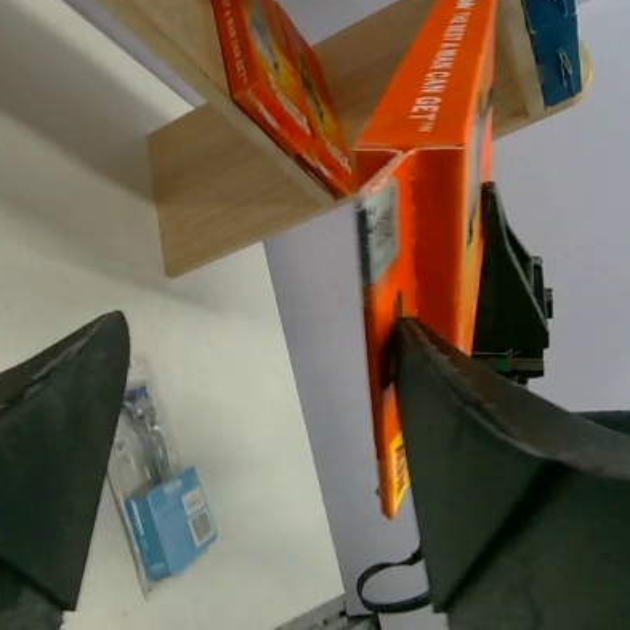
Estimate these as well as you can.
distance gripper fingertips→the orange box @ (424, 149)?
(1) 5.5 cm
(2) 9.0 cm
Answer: 1
